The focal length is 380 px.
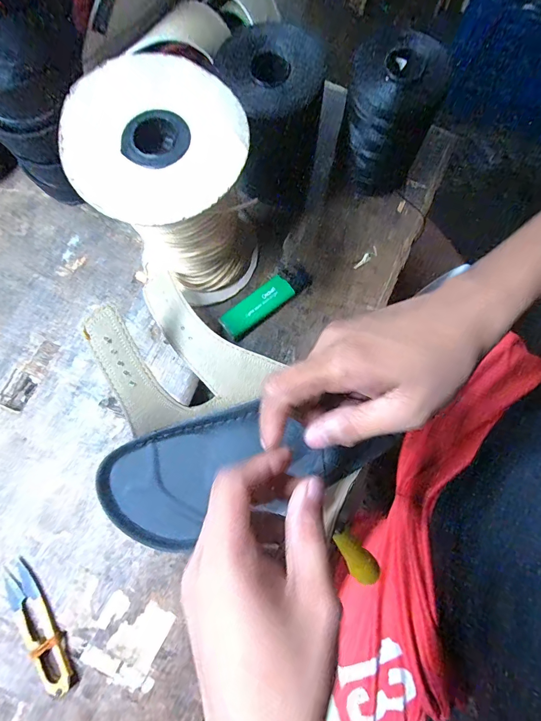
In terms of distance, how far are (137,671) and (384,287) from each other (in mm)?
371

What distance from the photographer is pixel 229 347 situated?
28.5cm

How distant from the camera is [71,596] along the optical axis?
0.996 feet

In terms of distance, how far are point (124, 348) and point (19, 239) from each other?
0.201 meters

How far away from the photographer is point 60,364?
0.335 meters

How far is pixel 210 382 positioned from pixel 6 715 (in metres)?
0.295

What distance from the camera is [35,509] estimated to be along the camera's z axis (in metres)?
0.315

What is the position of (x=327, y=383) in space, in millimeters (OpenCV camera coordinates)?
(30, 12, 205)

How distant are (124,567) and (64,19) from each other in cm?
38.6

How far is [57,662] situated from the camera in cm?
29.1

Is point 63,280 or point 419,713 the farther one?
point 419,713

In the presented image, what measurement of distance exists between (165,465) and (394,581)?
0.302m

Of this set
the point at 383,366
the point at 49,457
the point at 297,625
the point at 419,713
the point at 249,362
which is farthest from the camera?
the point at 419,713

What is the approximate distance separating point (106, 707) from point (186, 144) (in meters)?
0.399

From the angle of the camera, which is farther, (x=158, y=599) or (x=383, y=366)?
(x=158, y=599)

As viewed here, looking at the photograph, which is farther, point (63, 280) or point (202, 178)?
point (63, 280)

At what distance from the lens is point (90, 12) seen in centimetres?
24.2

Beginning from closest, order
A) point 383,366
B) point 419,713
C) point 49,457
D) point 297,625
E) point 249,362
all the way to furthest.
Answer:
1. point 297,625
2. point 383,366
3. point 249,362
4. point 49,457
5. point 419,713

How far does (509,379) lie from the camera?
1.298 feet

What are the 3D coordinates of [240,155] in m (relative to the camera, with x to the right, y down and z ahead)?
(-0.017, -0.113, 0.211)

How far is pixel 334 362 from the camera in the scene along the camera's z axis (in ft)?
0.671

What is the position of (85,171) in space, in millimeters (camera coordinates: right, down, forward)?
(-101, -103, 209)

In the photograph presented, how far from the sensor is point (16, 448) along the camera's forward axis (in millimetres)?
322
